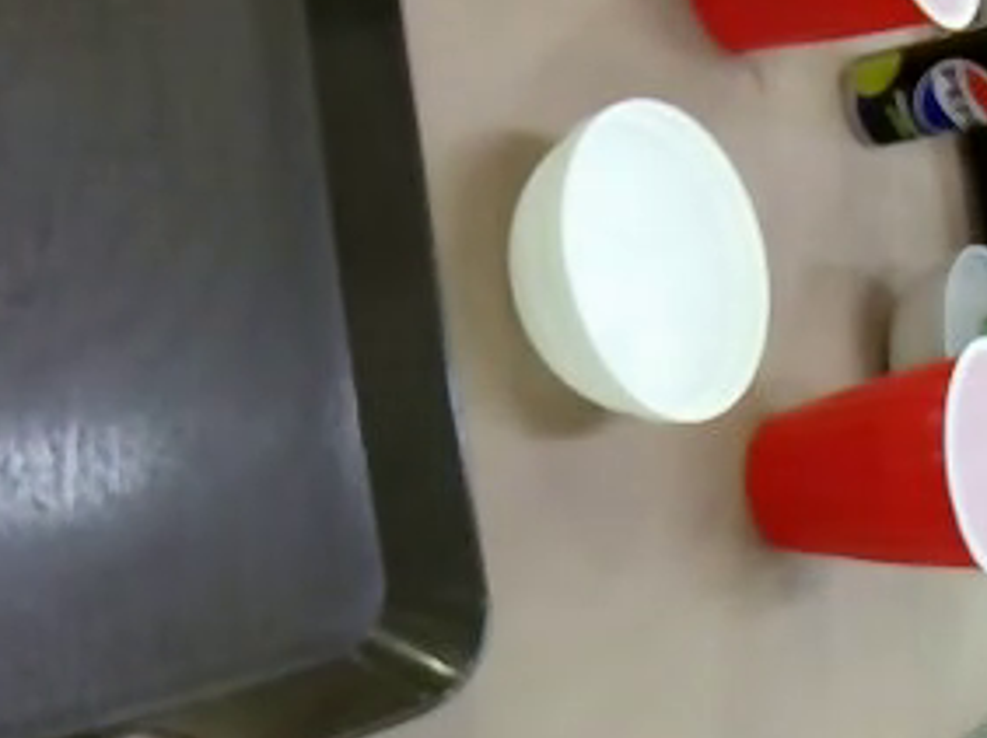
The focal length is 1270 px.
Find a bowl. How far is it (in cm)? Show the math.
Position in the image: (638, 250)
Opposite edges: (640, 99), (640, 414)
Span in pixels = 414 − 99 = 315 px
Real span ≈ 10.8 cm
Distance = focal length × real span ÷ span in pixels = 1270 × 10.8 ÷ 315 = 43.5 cm
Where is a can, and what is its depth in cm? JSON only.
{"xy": [964, 82], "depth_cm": 56.7}
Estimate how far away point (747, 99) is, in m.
0.561
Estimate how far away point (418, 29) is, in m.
0.418
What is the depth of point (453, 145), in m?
0.425
